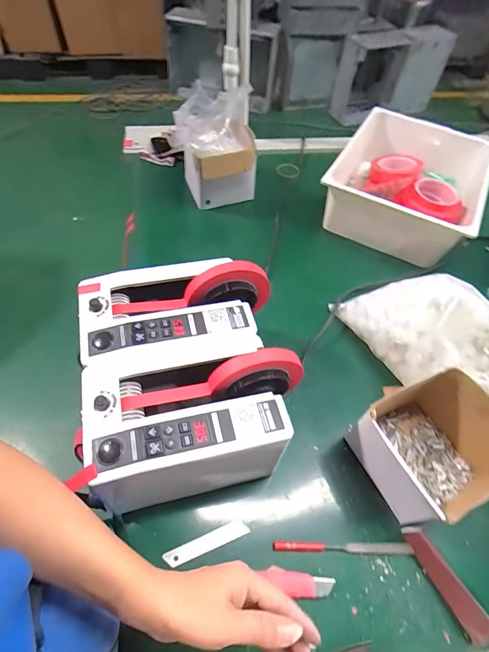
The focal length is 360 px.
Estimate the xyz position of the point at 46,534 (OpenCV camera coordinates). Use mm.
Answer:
(-142, 150, 248)

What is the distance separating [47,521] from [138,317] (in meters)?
0.238

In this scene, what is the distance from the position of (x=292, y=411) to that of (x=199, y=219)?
52.7cm

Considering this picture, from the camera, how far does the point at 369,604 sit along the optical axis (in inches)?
15.73

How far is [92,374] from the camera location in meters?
0.391

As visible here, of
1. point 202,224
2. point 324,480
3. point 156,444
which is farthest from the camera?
point 202,224

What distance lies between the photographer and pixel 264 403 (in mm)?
380

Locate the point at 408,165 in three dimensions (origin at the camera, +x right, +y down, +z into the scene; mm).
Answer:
(382, -374, 861)

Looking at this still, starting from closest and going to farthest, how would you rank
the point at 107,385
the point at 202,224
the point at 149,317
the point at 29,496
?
the point at 29,496 → the point at 107,385 → the point at 149,317 → the point at 202,224

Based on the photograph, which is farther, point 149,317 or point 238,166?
point 238,166

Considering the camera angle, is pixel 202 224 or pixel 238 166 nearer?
pixel 238 166

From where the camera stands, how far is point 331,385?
1.842 feet

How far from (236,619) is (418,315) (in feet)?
1.426

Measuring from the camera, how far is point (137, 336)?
0.415 meters

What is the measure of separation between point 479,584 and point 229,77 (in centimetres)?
107.4

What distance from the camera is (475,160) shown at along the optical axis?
84.0cm

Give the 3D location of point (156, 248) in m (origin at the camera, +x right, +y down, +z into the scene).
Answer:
(-0.230, -0.200, 0.938)

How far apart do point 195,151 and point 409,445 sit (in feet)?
2.107

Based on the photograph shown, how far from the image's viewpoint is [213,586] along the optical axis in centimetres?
24.8

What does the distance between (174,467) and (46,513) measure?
11.5cm

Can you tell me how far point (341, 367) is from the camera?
22.94 inches

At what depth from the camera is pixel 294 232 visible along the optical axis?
773 mm

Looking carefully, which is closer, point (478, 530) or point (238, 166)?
point (478, 530)
